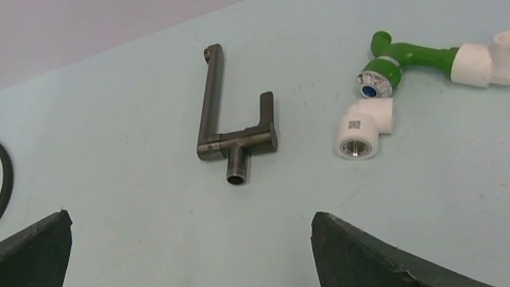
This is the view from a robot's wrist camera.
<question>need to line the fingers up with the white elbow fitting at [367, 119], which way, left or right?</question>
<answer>Right, as far as I can tell.</answer>
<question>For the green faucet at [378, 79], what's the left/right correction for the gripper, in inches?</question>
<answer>7.2 in to the right, roughly.</answer>
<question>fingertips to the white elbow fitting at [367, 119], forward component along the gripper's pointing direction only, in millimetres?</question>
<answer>Around 197 mm to go.</answer>
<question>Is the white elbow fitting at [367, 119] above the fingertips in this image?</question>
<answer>Yes.</answer>
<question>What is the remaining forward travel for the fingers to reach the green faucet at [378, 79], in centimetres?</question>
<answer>Still 24.7 cm.</answer>
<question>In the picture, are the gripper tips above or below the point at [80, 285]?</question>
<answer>In the picture, the gripper tips are above the point at [80, 285].</answer>
